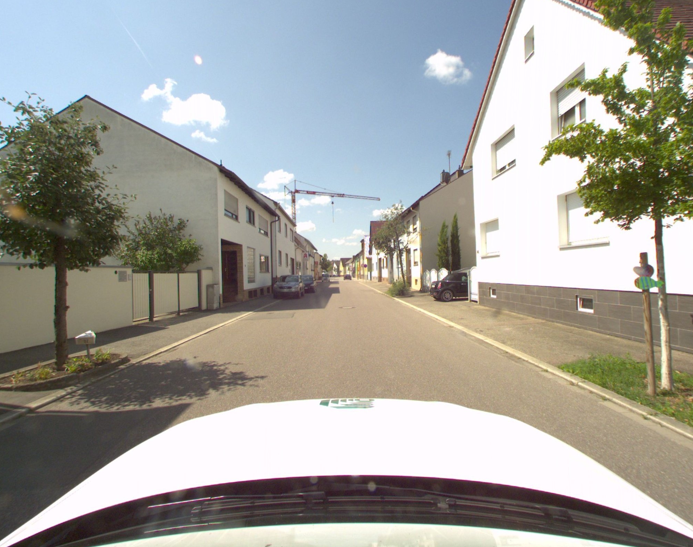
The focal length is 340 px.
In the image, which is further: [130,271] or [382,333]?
[130,271]

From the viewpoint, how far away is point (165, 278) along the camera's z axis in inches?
477

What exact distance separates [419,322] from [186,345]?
636cm

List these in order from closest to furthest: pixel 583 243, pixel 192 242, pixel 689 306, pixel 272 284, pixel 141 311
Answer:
1. pixel 689 306
2. pixel 583 243
3. pixel 141 311
4. pixel 192 242
5. pixel 272 284

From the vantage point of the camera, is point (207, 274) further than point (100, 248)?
Yes

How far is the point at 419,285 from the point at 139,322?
796 inches

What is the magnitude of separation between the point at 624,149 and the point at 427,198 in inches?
877

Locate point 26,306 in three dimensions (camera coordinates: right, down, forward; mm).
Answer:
(-6761, 692, 7016)

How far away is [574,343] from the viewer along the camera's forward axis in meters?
6.72

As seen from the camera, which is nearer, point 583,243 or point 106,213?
point 106,213

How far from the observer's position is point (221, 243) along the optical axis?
1606 centimetres

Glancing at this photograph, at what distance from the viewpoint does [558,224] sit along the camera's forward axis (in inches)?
347

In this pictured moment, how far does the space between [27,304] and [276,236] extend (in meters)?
21.1

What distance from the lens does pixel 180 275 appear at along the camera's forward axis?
521 inches

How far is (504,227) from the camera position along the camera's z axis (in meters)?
11.7

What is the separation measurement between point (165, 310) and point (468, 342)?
10.4 m

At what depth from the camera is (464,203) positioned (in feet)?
83.8

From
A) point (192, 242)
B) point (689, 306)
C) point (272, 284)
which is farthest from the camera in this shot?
point (272, 284)

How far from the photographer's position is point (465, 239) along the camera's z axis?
83.8 feet

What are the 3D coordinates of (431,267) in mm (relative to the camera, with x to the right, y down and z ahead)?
(6441, -440, 25682)

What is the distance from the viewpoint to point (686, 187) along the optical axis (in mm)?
3975

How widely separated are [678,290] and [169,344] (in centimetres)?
1001

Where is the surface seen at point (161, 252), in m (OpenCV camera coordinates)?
(-8.13, -0.92, 14.67)
